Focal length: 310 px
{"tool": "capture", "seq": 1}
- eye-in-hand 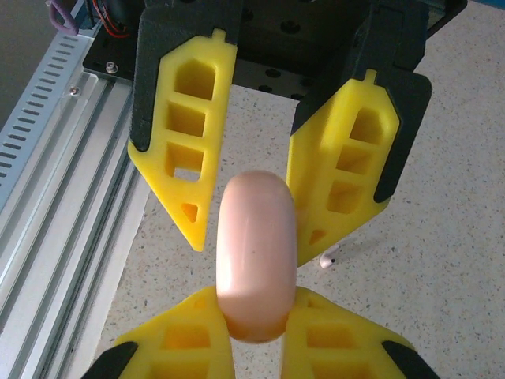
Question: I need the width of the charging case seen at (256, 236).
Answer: 0.8in

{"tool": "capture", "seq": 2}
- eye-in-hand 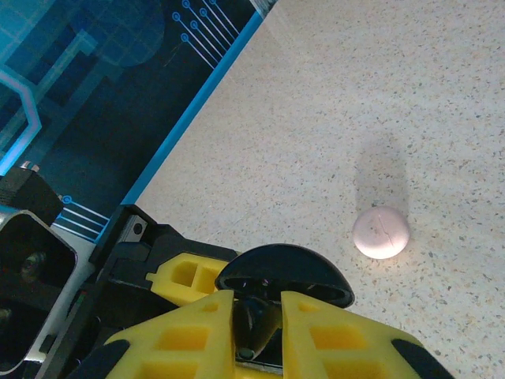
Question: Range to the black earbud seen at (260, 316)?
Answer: 3.3in

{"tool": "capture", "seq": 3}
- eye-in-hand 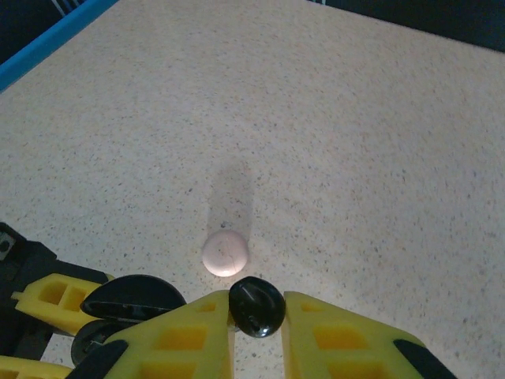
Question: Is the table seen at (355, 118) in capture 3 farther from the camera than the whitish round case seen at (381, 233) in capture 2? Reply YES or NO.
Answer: YES

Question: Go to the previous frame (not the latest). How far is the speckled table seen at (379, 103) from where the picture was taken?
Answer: 14.6in

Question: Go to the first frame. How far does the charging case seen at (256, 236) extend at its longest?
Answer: 1.7in

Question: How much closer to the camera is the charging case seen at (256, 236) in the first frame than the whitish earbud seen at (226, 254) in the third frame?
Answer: 9.5in

